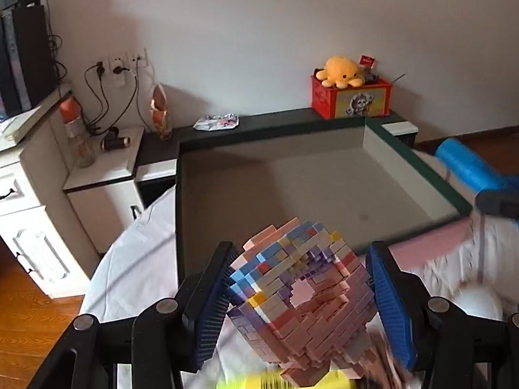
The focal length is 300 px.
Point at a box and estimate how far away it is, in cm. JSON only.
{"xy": [369, 100], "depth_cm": 130.1}
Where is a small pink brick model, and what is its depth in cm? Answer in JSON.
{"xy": [307, 334], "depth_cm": 9.0}
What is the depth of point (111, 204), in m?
0.94
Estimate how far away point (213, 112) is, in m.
1.31
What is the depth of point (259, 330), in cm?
8.7
